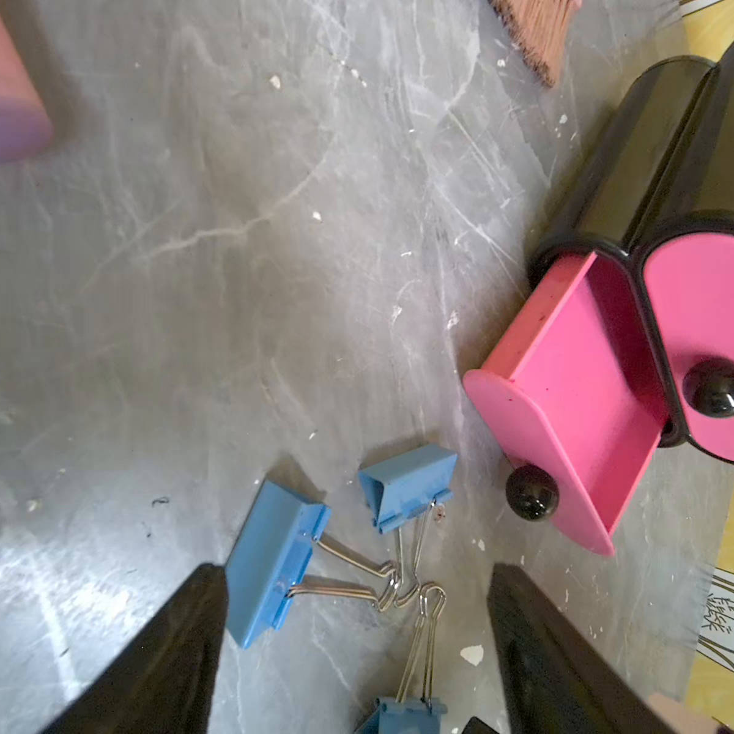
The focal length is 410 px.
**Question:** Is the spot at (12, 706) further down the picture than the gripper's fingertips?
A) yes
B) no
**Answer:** A

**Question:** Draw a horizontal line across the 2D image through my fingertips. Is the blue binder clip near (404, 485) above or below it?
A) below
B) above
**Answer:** B

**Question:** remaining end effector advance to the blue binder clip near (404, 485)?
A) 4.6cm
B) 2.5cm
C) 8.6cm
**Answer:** C

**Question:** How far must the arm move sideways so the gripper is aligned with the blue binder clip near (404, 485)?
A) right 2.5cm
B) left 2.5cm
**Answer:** A

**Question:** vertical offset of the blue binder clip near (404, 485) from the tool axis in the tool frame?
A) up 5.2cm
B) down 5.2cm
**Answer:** B

